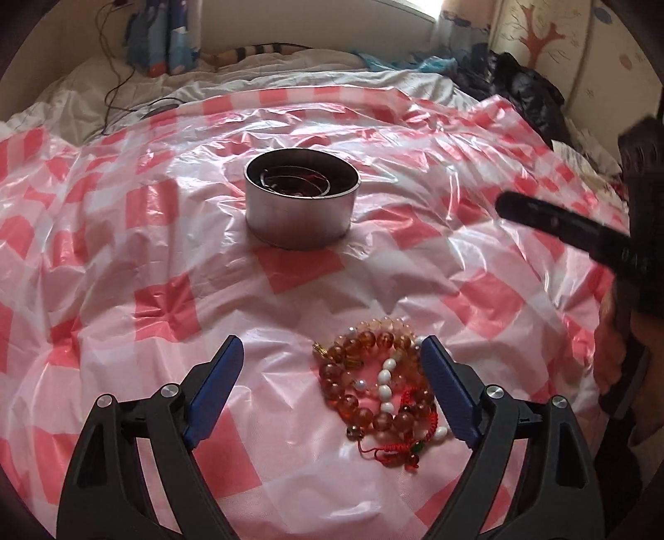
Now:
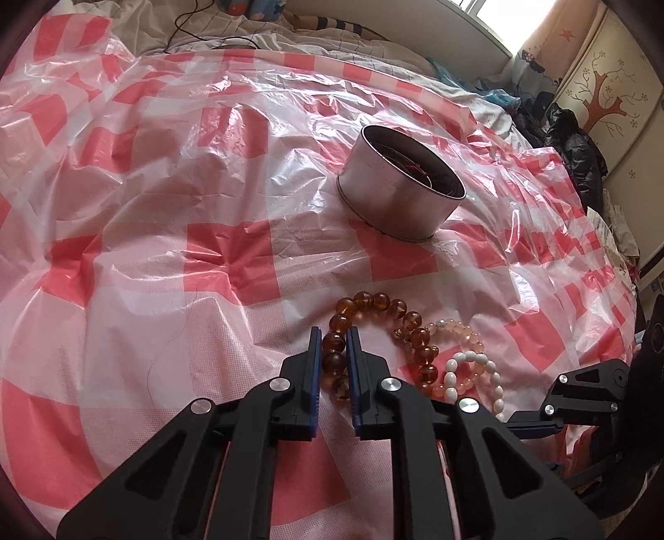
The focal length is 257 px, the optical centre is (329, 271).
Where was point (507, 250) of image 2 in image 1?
[448, 218]
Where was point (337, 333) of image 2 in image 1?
hidden
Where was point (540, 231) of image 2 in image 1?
[494, 184]
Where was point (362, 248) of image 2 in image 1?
[263, 270]
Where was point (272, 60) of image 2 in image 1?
[193, 113]
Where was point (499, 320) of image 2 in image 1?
[434, 295]
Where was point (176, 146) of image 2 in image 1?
[112, 234]
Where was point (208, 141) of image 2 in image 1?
[133, 222]
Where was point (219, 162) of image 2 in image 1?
[144, 237]
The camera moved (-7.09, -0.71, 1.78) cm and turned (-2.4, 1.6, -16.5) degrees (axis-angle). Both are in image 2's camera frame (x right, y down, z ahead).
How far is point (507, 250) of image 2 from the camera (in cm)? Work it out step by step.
In image 1: (448, 218)
Lens distortion: too large to triangulate
Depth by eye: about 25.1 cm
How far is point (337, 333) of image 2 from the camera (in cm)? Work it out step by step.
In image 1: hidden, so can't triangulate
Depth by eye: about 12.3 cm
